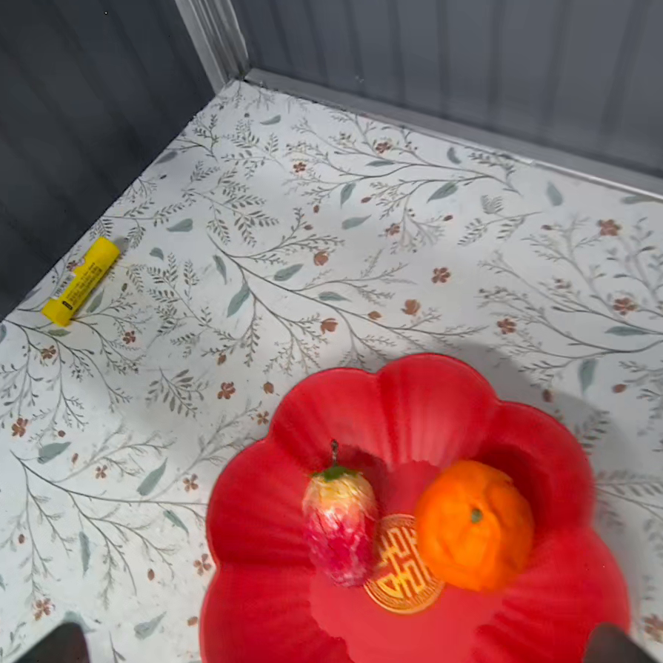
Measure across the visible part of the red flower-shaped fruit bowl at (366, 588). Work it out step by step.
Real size ≈ 24.3 cm
Edge pixels: (207, 588), (627, 588)
Size in the image = 627 - 207 = 420 px
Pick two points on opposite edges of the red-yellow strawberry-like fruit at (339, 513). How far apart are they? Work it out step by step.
Real size ≈ 4.8 cm
Edge pixels: (302, 510), (376, 516)
Size in the image = sqrt((376 - 302)^2 + (516 - 510)^2) = 74 px
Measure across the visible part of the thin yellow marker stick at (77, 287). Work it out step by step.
Real size ≈ 9.9 cm
Edge pixels: (51, 322), (113, 243)
Size in the image = sqrt((113 - 51)^2 + (322 - 243)^2) = 100 px
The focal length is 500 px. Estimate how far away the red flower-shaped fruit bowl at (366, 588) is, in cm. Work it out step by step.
Depth = focal length * real size / size in the image = 500 * 24.3 / 420 = 28.9 cm
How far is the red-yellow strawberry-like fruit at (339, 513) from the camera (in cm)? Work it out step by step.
Depth = focal length * real size / size in the image = 500 * 4.8 / 74 = 32.4 cm
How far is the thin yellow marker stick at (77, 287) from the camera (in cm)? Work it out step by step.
Depth = focal length * real size / size in the image = 500 * 9.9 / 100 = 49.5 cm
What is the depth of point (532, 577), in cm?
31.0
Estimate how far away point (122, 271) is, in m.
0.536
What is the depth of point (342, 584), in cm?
32.8
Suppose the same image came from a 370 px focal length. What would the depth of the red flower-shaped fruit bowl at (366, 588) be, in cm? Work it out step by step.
Depth = focal length * real size / size in the image = 370 * 24.3 / 420 = 21.4 cm
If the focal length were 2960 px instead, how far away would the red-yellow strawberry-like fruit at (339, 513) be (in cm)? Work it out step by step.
Depth = focal length * real size / size in the image = 2960 * 4.8 / 74 = 192.0 cm
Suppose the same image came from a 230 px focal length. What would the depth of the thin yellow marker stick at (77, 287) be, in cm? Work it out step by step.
Depth = focal length * real size / size in the image = 230 * 9.9 / 100 = 22.8 cm
